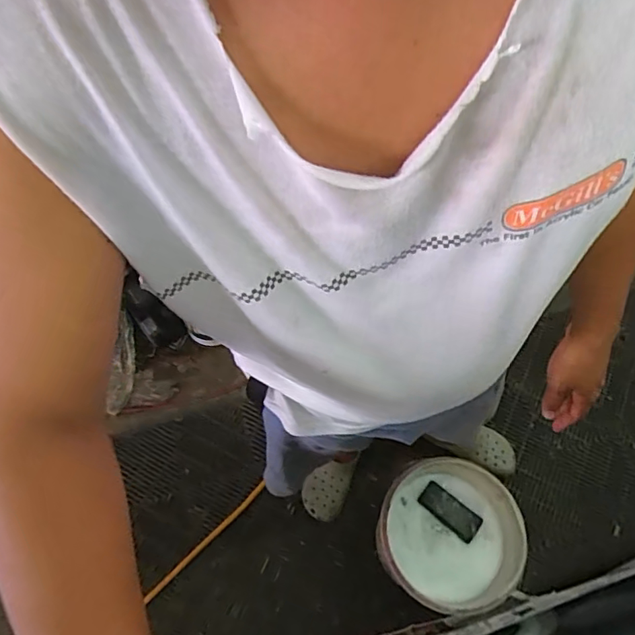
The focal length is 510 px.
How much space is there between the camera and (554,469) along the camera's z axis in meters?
1.427

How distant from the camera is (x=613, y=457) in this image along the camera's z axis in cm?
146.0

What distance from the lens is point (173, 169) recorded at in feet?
0.797

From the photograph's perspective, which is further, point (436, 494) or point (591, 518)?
point (591, 518)

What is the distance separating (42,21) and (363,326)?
0.249 meters

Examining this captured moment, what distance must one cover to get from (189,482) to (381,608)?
590mm

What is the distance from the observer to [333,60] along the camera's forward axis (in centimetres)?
21.2

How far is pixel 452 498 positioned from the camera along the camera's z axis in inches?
46.89

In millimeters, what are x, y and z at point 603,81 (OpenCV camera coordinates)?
(134, -110, 237)

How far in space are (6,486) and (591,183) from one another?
36.0cm

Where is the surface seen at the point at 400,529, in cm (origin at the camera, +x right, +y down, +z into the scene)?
(18.8, 48.1, 115.2)

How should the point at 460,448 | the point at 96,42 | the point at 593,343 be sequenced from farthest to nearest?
1. the point at 460,448
2. the point at 593,343
3. the point at 96,42

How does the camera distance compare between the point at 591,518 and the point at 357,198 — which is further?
the point at 591,518

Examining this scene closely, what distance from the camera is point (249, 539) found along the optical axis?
132.5 cm

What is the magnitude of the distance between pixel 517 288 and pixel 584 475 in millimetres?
1321

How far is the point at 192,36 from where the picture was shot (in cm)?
20.4

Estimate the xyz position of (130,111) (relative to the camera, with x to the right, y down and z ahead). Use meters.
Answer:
(-0.080, -0.088, 0.217)

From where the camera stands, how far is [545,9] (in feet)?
0.679

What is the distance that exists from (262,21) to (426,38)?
67 millimetres

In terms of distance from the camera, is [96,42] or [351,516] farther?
[351,516]

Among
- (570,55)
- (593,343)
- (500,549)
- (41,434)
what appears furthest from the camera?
(500,549)

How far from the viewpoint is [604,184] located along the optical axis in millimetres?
286

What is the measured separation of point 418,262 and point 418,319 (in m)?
0.055
